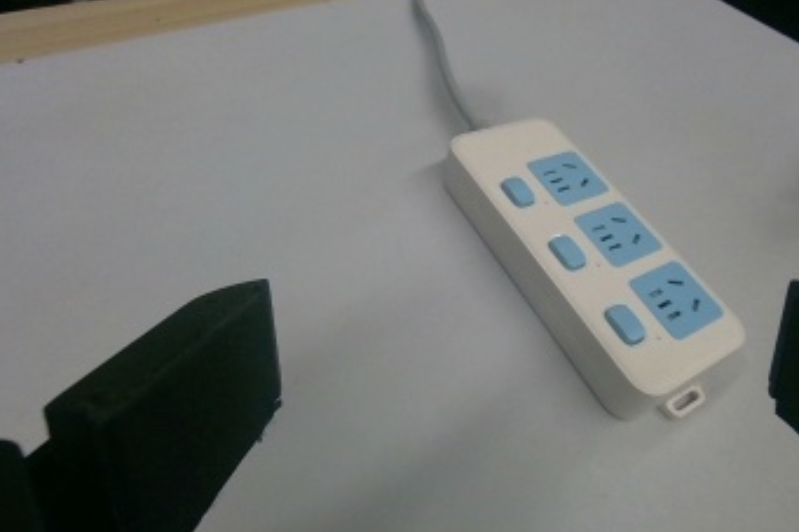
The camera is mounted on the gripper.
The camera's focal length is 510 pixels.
Tell me the distance from the viewpoint to the power strip near [640, 326]. -> 214 mm
Tell me the actual length of the power strip near [640, 326]. -> 176 mm
